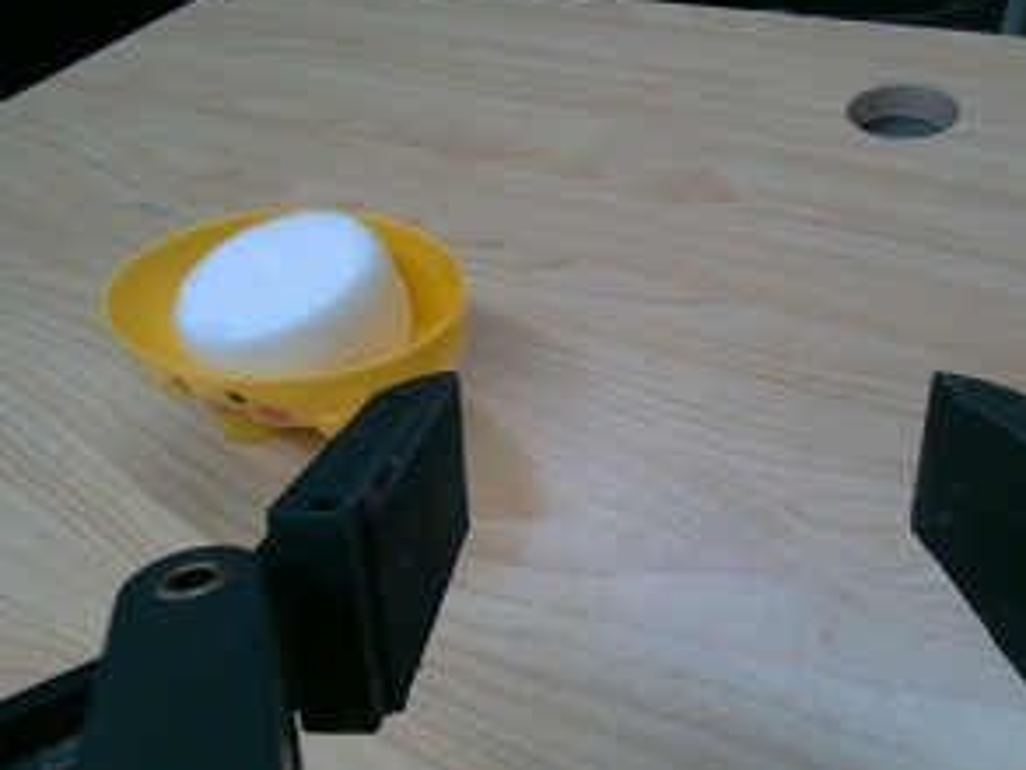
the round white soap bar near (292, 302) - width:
6 cm.
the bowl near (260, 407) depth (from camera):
21 cm.
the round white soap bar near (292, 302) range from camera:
21 cm.
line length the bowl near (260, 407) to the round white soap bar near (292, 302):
3 cm.
